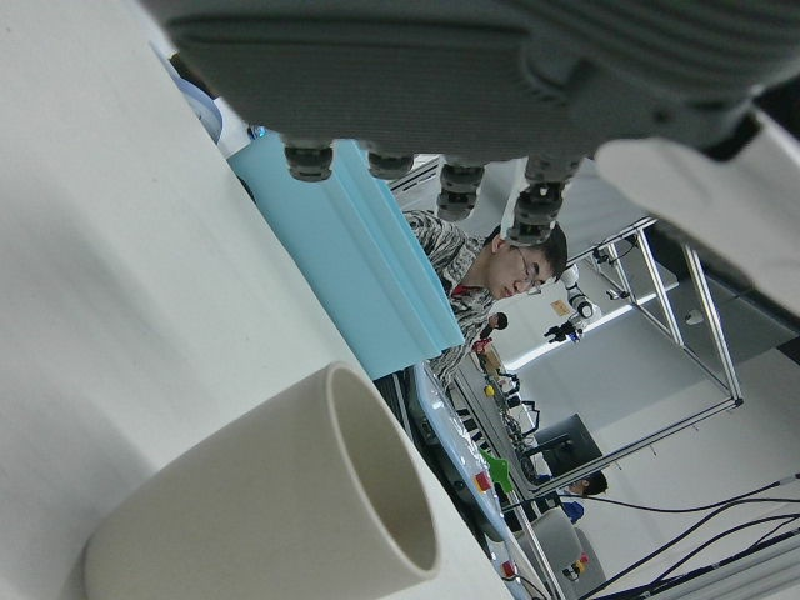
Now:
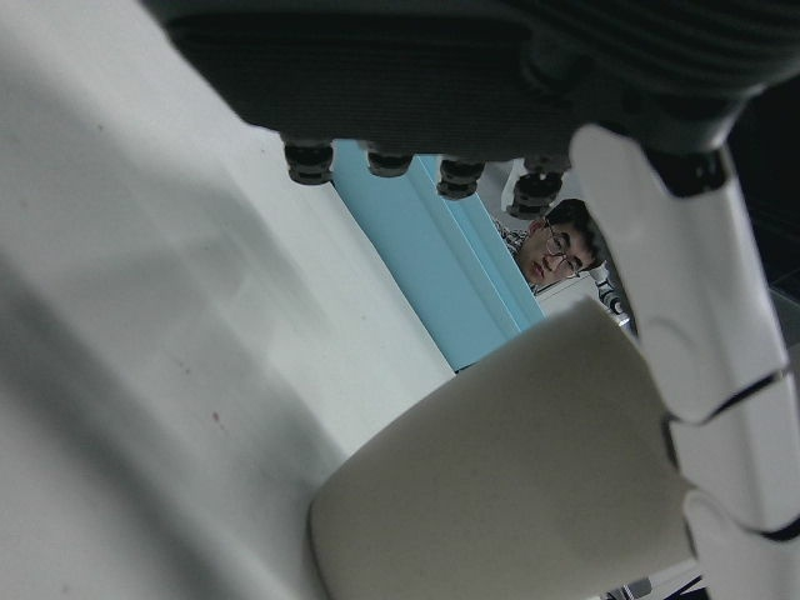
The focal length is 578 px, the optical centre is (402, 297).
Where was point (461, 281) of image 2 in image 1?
[378, 295]
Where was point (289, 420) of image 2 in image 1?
[93, 452]
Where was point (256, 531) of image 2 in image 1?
[12, 560]
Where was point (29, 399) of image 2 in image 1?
out of view
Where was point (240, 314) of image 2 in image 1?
[59, 352]
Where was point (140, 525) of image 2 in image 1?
out of view
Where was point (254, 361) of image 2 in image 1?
[63, 398]
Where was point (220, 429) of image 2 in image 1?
out of view
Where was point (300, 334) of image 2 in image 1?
[142, 364]
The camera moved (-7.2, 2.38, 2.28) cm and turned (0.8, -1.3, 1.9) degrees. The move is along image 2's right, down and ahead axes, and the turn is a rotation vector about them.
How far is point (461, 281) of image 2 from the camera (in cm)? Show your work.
In image 1: (378, 295)
Lens distortion: small
Without the rotation = (378, 295) rotated by (-0.8, 1.3, -1.9) degrees = (391, 304)
Parallax in x = 391 − 461 = -70 px
Pixels from centre = 391 − 402 = -11 px
Depth = (focal length × move right − pixels from centre × move ahead) ÷ parallax = (578 × (-7.2) − (-11) × 2.28) ÷ (-70) = (-4161.6 − (-25.08)) ÷ (-70) = -4136.52 ÷ (-70) = 59.1 cm
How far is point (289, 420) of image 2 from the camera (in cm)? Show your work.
In image 1: (93, 452)
Lens distortion: small
Without the rotation = (93, 452) rotated by (-0.8, 1.3, -1.9) degrees = (114, 469)
Parallax in x = 114 − 289 = -175 px
Pixels from centre = 114 − 402 = -288 px
Depth = (focal length × move right − pixels from centre × move ahead) ÷ parallax = (578 × (-7.2) − (-288) × 2.28) ÷ (-175) = (-4161.6 − (-656.64)) ÷ (-175) = -3504.96 ÷ (-175) = 20.0 cm
